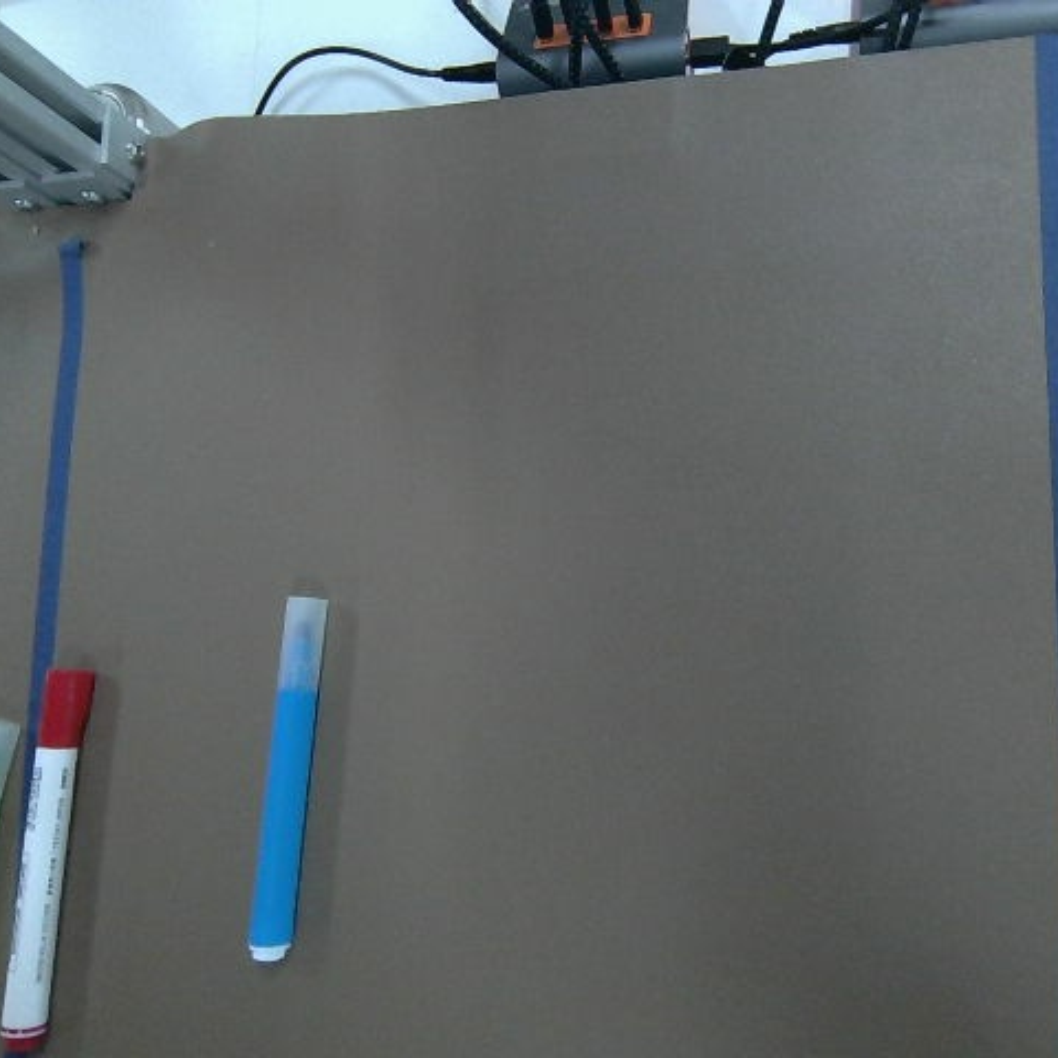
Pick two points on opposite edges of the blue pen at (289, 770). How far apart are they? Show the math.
Actual size ≈ 13.3 cm
Endpoints: (268, 963), (308, 599)
Apparent size = sqrt((308 - 268)^2 + (963 - 599)^2) = 366 px
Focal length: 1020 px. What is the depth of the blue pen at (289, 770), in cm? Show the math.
Depth = focal length * actual size / apparent size = 1020 * 13.3 / 366 = 37.1 cm
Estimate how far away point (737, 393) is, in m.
0.377
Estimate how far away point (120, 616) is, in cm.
41.6
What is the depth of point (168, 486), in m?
0.421
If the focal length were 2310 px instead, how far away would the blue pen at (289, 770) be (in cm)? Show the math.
Depth = focal length * actual size / apparent size = 2310 * 13.3 / 366 = 83.9 cm
